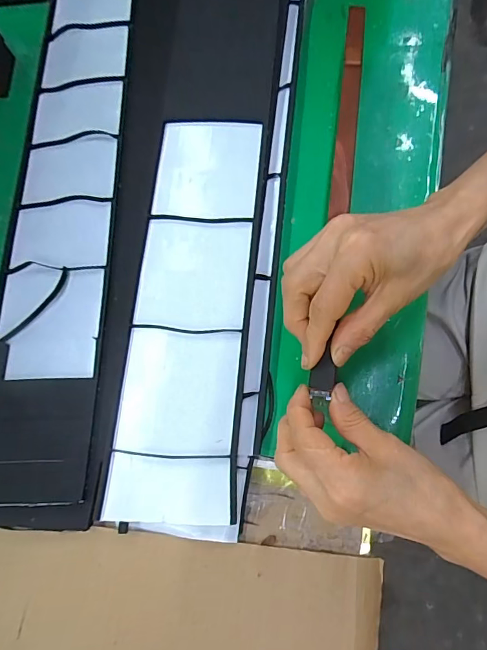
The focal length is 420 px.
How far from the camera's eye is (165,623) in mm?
290

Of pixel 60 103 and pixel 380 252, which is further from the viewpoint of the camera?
pixel 60 103

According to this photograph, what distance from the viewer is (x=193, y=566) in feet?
0.983

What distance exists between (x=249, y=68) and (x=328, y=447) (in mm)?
371

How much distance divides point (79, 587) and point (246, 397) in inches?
7.28

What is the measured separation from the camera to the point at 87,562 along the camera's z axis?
0.318 meters

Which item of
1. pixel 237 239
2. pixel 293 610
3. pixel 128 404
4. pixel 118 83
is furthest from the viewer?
pixel 118 83

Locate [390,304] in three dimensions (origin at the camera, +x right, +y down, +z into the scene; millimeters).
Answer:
(88, -10, 239)

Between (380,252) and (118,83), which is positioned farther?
(118,83)

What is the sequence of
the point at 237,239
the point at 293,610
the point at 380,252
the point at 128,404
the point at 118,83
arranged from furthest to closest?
the point at 118,83 > the point at 237,239 > the point at 128,404 > the point at 293,610 > the point at 380,252

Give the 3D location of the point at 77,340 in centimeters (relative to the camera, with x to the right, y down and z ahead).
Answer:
(-12.9, 1.9, 37.5)

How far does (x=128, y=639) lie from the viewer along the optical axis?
0.957 feet

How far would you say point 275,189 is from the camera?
398 mm

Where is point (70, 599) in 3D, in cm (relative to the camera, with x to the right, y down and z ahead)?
(-12.4, 20.5, 31.1)

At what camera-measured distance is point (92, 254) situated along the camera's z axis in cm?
40.0

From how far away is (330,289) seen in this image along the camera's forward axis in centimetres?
23.4

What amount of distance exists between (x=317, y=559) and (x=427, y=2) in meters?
0.537

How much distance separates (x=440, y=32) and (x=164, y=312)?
385 mm

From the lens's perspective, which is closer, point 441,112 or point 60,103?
point 441,112

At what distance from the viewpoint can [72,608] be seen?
12.14 inches

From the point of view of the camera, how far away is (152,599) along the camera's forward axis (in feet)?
0.977

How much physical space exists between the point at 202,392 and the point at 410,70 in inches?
14.28

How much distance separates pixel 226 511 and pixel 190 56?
418mm
